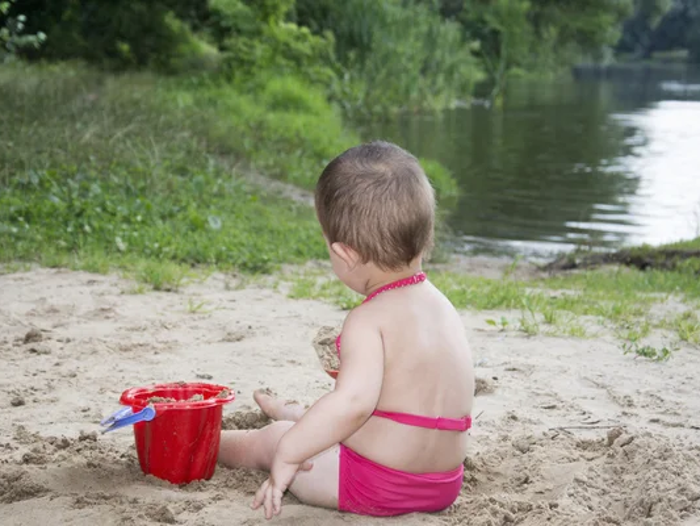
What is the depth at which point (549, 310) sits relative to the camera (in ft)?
18.0

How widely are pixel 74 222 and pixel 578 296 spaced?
3789mm

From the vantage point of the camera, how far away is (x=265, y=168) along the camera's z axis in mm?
11811

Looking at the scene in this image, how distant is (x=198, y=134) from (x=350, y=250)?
9272 millimetres

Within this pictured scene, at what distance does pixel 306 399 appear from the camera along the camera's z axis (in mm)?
3972

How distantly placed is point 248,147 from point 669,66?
162 feet

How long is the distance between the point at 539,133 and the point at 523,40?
53.6 feet

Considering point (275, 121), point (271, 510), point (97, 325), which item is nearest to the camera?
point (271, 510)

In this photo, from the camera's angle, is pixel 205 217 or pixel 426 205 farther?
pixel 205 217

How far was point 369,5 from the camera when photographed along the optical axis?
877 inches

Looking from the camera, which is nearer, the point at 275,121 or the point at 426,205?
the point at 426,205

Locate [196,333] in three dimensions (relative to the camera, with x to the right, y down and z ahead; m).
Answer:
(-0.79, 0.36, 4.95)

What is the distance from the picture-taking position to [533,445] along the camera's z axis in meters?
3.44

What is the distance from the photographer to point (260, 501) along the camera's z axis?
2697 mm

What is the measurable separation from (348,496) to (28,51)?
1960 centimetres

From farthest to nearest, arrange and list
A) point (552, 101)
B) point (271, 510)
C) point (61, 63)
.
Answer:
point (552, 101)
point (61, 63)
point (271, 510)

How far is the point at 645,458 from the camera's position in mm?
3147

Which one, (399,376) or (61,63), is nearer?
(399,376)

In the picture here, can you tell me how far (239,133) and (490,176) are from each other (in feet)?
14.9

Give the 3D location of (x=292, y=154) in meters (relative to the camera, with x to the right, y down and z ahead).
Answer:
(-0.78, -1.46, 13.00)

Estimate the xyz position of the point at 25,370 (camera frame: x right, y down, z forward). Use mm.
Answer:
(-1423, 470, 4251)

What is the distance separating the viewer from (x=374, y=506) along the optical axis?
2861 millimetres

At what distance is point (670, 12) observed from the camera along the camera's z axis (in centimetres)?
6094
